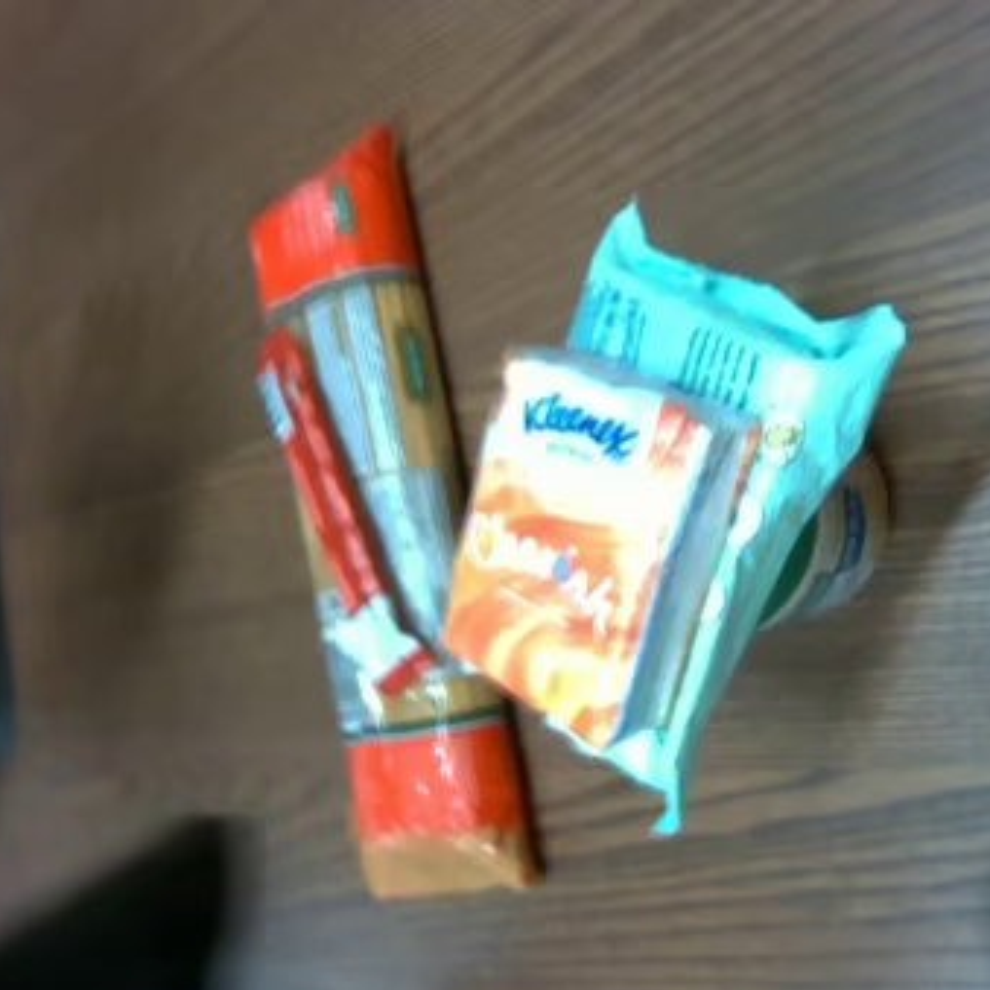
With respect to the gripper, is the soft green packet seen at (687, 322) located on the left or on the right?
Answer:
Right
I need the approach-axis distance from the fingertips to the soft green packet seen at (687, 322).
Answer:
0.13 m
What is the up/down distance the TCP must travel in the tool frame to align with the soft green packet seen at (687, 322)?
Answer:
Up by 0.03 m
